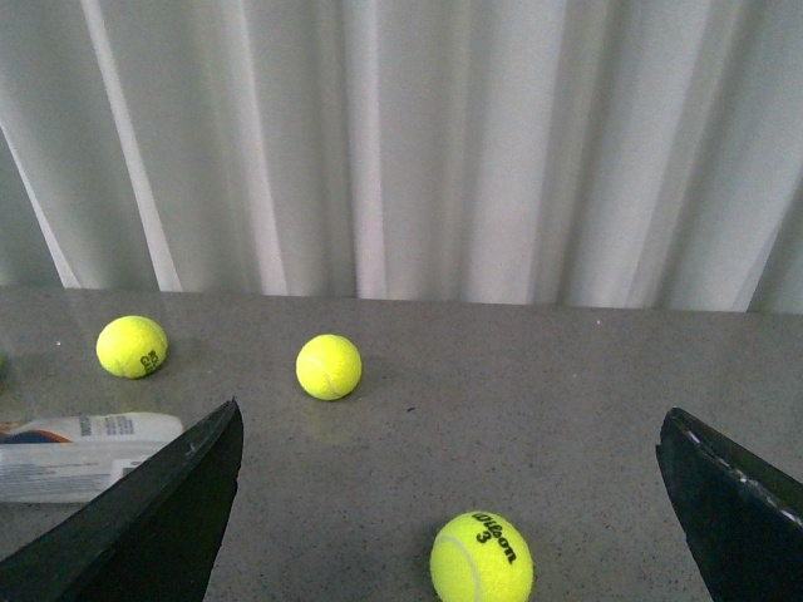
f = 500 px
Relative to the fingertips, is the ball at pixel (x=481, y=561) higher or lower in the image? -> lower
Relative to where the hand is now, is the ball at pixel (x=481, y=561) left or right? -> right
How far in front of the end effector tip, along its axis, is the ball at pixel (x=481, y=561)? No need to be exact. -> 11 centimetres
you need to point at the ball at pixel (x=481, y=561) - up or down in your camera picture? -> down
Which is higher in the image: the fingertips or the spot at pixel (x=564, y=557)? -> the fingertips
